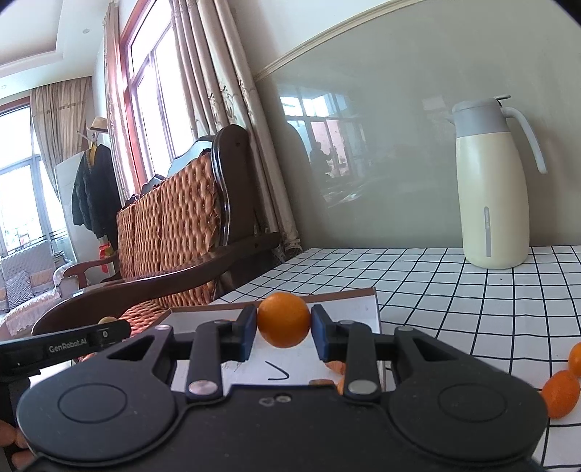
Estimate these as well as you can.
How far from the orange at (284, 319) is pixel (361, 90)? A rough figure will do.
602 mm
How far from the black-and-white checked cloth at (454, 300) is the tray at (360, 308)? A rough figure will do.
138 mm
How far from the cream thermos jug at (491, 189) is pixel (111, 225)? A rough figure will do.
2413 mm
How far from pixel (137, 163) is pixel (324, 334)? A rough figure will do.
2170 mm
